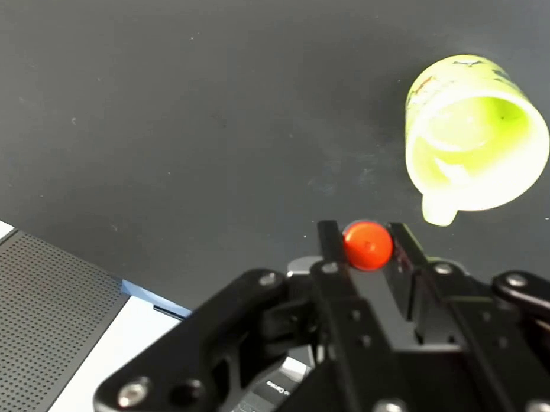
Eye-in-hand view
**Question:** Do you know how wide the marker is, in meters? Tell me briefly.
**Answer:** To fit around the marker, the fingers should spread 0.018 m.

